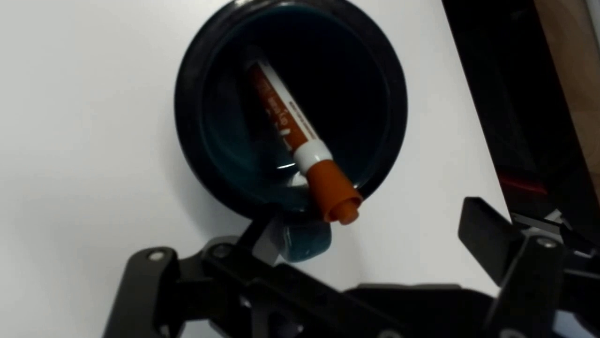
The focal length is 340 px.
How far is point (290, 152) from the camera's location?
0.155m

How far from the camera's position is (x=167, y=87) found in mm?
212

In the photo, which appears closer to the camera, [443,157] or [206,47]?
[206,47]

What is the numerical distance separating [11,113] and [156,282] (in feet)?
0.553

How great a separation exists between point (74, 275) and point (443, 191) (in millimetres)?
271

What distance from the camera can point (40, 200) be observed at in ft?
0.665

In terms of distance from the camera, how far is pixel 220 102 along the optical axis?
20.0 cm

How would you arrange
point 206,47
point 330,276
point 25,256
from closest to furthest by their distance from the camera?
point 206,47 < point 25,256 < point 330,276

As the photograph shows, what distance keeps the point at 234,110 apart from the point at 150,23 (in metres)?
0.071

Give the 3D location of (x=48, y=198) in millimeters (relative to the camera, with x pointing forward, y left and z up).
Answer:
(204, 151, -16)

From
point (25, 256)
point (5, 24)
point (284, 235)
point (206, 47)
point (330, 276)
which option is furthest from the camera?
point (330, 276)

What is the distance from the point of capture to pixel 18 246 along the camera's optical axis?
0.204 meters

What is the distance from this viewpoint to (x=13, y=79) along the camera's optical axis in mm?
189

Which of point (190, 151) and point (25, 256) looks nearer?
point (190, 151)

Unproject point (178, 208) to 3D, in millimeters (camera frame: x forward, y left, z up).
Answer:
(226, 81, -25)

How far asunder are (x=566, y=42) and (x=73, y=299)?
38.2 cm

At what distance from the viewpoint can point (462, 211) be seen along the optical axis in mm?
158

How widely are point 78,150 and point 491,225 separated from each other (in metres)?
0.220

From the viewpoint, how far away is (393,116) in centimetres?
15.9

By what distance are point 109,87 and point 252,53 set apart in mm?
89

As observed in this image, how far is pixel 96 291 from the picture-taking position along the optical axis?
0.220 metres

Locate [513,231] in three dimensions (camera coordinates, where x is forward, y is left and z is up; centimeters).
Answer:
(12.6, -7.7, -2.2)
